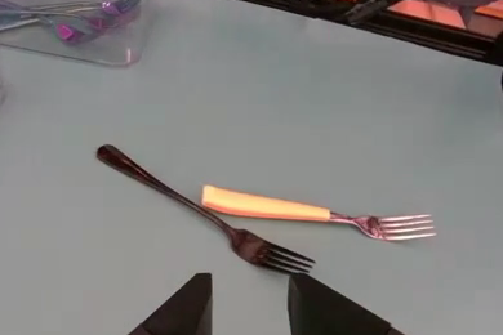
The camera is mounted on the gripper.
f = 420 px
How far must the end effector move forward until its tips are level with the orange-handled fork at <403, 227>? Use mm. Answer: about 250 mm
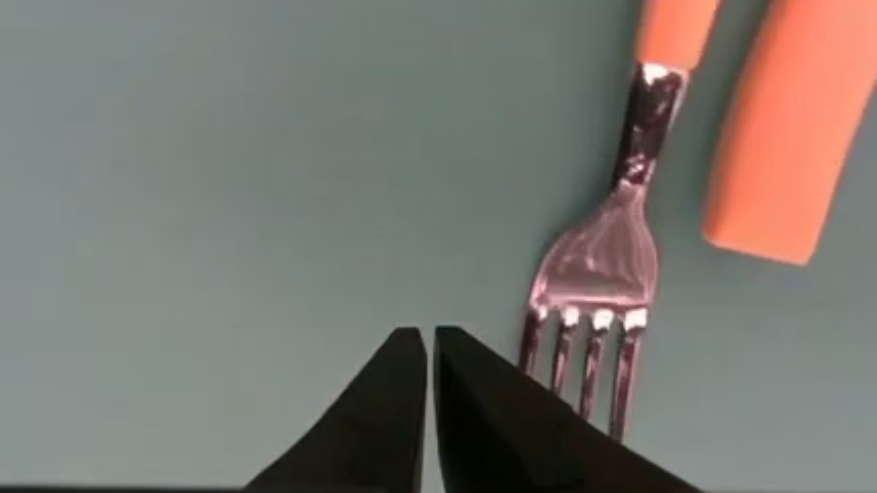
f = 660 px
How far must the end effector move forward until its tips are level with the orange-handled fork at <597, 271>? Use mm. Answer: about 25 mm
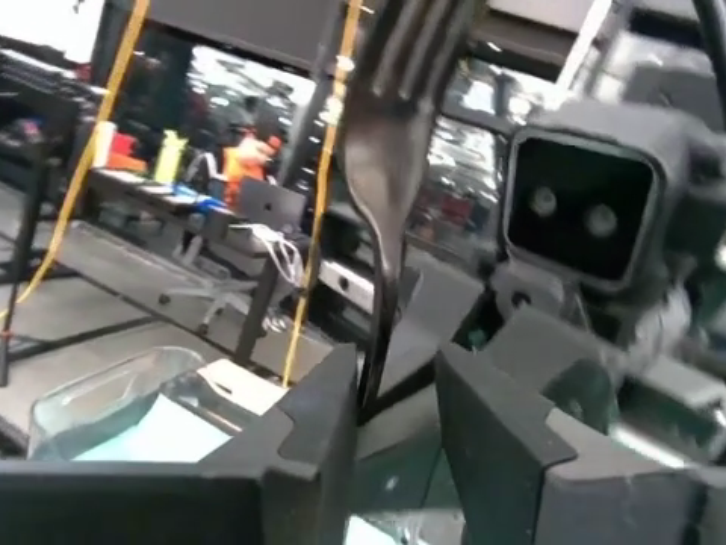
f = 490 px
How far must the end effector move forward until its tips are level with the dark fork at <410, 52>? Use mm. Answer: about 15 mm
